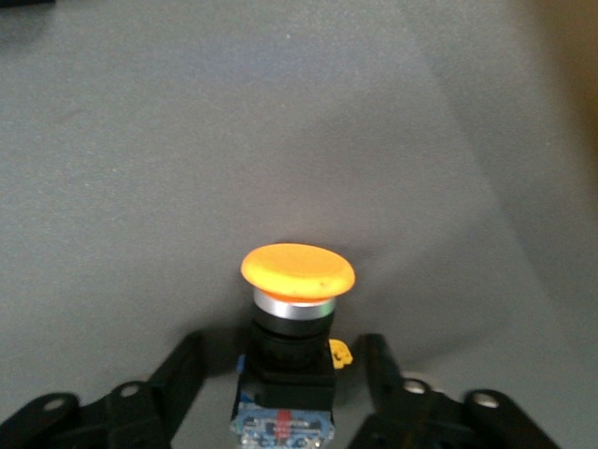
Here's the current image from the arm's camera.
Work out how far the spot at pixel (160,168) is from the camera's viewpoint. Estimated at 5.3 in.
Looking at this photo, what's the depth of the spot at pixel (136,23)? 4.9 in from the camera.
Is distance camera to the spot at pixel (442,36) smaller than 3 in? No
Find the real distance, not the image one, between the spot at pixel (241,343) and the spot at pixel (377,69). Best guess: 4.7 in.
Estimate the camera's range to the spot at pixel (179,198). Somewhere near 5.4 in.
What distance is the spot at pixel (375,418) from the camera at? Around 3.6 in.
